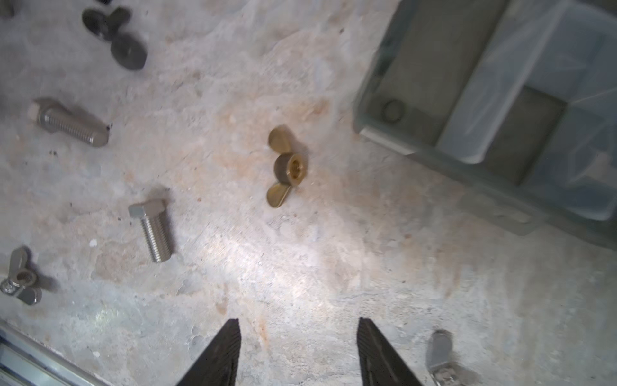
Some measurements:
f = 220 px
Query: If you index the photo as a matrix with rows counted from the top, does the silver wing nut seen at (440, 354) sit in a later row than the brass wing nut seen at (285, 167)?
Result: yes
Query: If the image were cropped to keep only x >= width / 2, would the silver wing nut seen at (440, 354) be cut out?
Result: no
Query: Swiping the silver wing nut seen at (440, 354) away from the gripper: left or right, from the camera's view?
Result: right
